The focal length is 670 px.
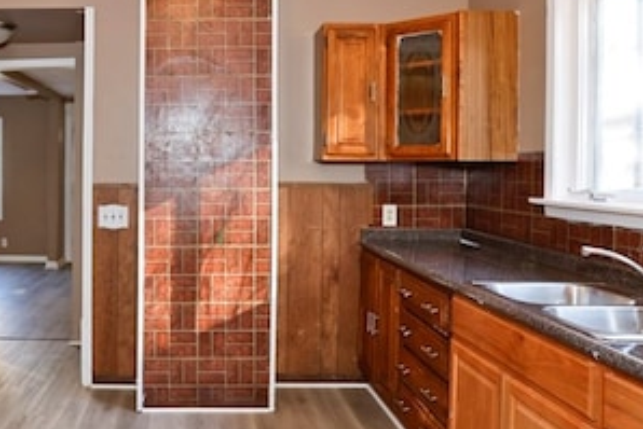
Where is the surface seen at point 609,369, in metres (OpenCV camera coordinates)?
(0.67, 0.37, 1.79)

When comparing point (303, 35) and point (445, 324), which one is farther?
point (303, 35)

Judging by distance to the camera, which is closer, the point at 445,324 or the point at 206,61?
the point at 445,324

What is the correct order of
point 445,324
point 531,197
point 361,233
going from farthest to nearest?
point 361,233 → point 531,197 → point 445,324

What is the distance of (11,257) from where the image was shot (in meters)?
9.14

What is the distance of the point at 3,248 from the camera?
9120 mm

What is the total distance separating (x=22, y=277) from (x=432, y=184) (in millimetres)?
5832

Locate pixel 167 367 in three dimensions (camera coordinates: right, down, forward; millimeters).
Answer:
(-849, 844, 3582)

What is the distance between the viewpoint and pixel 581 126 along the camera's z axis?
128 inches

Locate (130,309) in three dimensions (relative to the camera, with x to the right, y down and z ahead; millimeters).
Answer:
(-1149, 574, 3889)

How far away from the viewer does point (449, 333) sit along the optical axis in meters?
2.75

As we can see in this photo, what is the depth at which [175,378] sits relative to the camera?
141 inches

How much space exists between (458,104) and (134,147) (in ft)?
5.92

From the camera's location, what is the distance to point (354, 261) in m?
4.13

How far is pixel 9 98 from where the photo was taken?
908 cm

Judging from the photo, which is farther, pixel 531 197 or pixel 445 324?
pixel 531 197

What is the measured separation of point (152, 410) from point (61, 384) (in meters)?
0.75

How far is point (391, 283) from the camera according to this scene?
138 inches

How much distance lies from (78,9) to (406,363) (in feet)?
8.87

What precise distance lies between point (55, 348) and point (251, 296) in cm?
195

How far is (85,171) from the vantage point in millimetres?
3822

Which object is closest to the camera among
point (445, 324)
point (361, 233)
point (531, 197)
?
point (445, 324)

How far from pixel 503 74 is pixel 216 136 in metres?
1.48
